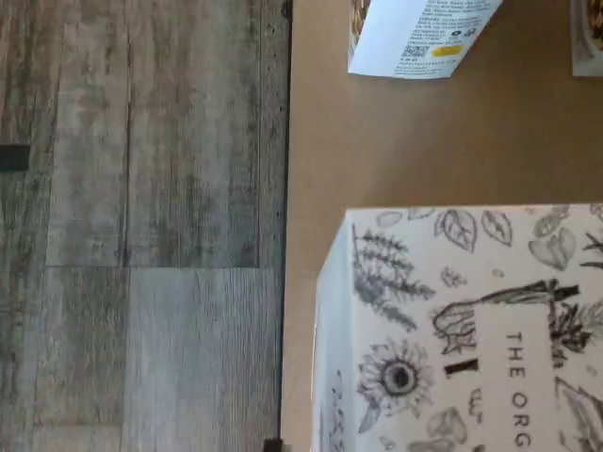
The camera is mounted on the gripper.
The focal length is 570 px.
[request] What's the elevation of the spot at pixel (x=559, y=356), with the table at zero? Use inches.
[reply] 7.3
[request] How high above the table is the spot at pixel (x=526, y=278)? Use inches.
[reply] 7.3
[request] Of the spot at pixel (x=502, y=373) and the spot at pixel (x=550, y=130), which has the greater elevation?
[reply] spot at pixel (x=502, y=373)
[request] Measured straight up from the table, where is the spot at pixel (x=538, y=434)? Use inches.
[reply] 7.3
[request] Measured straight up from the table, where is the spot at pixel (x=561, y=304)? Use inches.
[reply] 7.3
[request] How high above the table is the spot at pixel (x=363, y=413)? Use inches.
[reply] 7.2
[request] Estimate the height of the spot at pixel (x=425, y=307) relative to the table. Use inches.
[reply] 7.2
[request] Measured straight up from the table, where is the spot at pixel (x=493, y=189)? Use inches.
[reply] 0.0
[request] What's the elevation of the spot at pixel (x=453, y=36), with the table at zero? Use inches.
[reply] 1.9
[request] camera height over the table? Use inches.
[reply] 11.8
